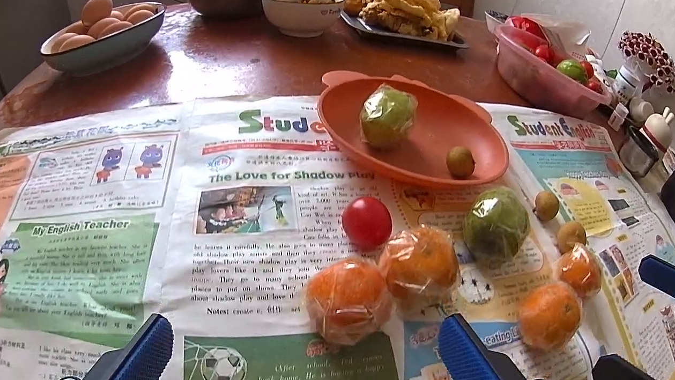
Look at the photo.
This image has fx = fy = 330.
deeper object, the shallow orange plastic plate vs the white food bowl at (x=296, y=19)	white food bowl
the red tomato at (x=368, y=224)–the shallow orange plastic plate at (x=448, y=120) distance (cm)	16
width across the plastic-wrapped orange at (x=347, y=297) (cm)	4
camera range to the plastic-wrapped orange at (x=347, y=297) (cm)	13
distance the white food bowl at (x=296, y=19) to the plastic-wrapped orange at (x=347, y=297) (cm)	37
